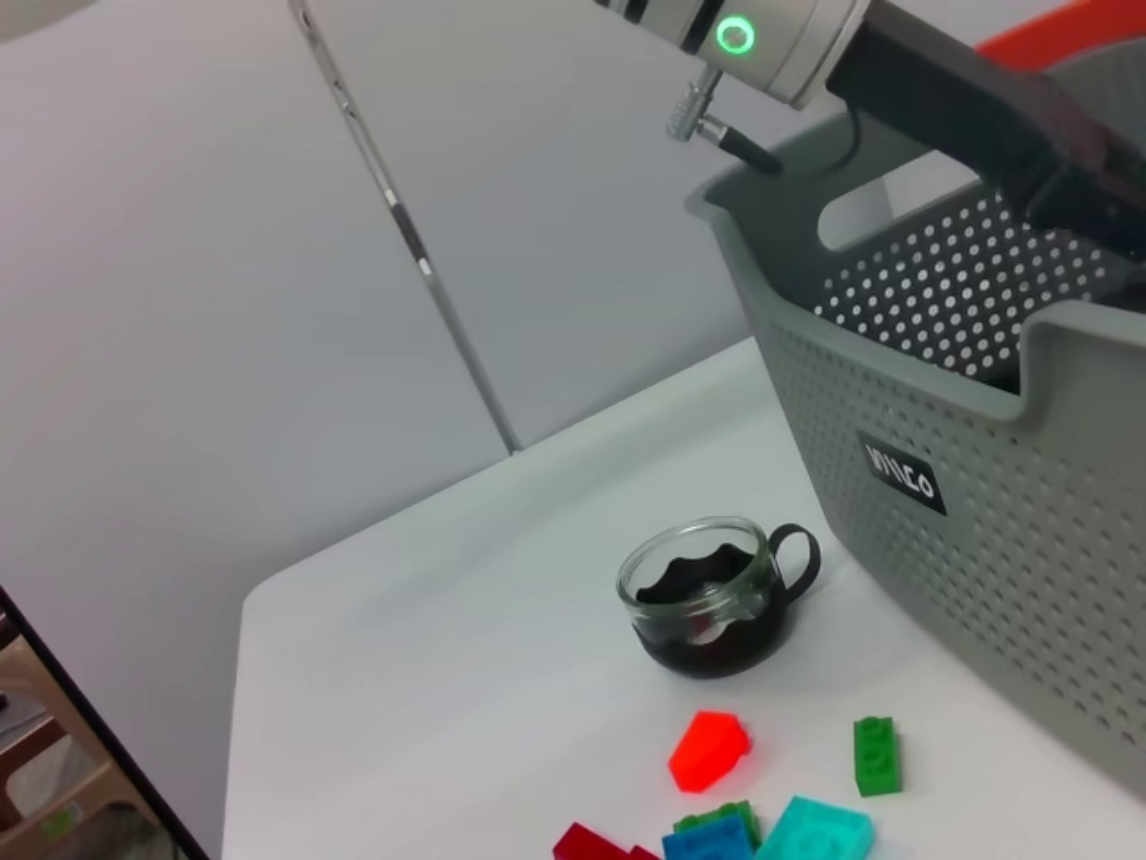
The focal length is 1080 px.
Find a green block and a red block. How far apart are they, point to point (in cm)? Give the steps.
Green block: pixel (878, 744), depth ~ 42.8 cm
Red block: pixel (713, 742), depth ~ 45.5 cm
Gap across the image ~ 6.1 cm
Depth gap = 45.5 - 42.8 = 2.7 cm
Straight-line distance = sqrt(gap across the image**2 + depth gap**2) = sqrt(6.1**2 + 2.7**2) = 6.7 cm
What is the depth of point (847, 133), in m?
0.534
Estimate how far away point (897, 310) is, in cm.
57.4
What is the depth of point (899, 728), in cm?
44.0
